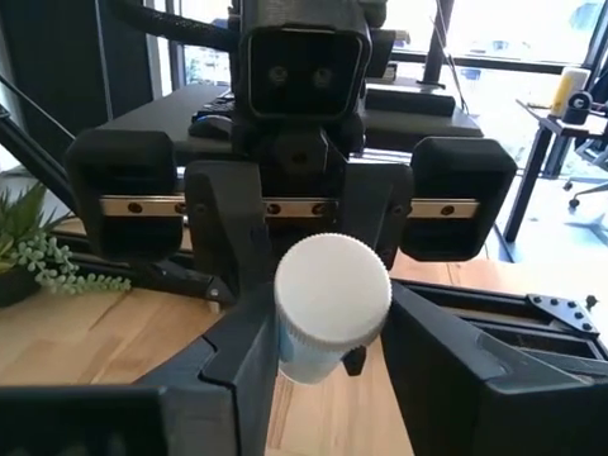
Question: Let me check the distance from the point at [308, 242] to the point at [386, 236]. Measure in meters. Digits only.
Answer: 0.086

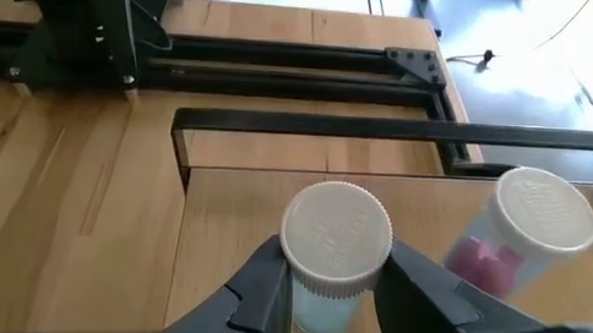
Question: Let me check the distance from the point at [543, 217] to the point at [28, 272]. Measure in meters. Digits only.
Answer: 0.319

